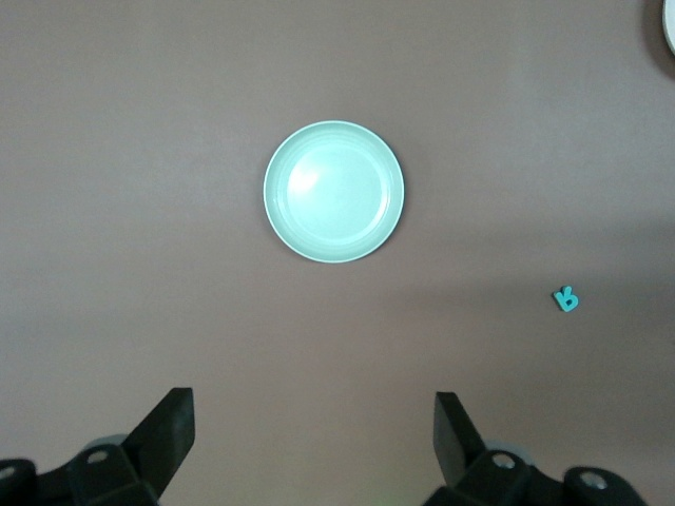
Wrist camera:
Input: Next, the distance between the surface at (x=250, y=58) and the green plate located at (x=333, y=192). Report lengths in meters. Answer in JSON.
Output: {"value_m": 0.224}
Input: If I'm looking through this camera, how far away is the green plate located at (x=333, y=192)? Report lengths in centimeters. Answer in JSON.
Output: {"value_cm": 60.0}
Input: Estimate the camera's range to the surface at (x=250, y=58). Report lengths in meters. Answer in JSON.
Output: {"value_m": 0.581}
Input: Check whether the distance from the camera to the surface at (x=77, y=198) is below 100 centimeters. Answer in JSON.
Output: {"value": true}
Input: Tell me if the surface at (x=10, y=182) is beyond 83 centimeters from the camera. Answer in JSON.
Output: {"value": false}
